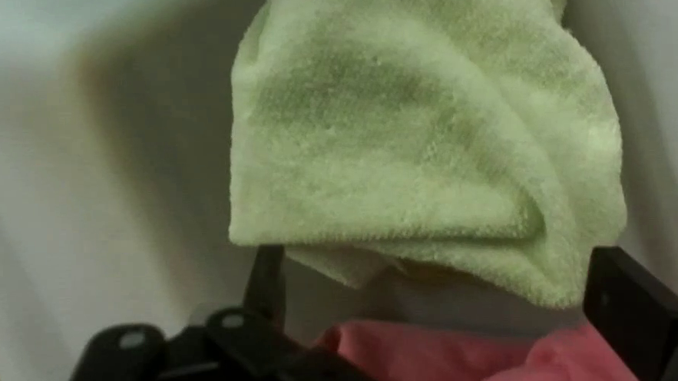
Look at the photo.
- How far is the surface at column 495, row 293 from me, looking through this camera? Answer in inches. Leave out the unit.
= 10.4
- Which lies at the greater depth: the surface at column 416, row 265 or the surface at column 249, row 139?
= surface at column 416, row 265
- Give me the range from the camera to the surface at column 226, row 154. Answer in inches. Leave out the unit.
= 10.7
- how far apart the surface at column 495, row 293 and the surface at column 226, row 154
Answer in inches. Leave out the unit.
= 5.6
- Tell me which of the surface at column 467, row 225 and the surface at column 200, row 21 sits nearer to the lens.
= surface at column 467, row 225
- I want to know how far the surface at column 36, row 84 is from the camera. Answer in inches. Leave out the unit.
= 9.5
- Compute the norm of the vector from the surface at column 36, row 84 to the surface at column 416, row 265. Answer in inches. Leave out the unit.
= 7.4
